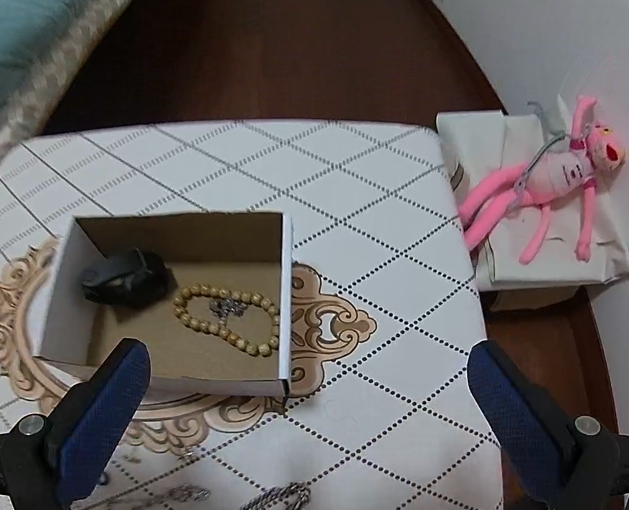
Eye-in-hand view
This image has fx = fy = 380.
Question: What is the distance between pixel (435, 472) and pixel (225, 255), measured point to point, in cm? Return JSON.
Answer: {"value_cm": 23.7}

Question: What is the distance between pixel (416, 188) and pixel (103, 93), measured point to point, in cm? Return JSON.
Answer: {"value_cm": 117.8}

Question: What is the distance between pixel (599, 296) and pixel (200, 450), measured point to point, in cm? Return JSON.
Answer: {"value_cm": 79.4}

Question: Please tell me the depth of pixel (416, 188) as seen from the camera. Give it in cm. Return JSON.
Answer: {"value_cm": 36.3}

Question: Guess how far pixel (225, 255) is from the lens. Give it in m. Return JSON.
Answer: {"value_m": 0.308}

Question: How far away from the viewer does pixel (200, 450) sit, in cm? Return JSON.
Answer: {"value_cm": 24.4}

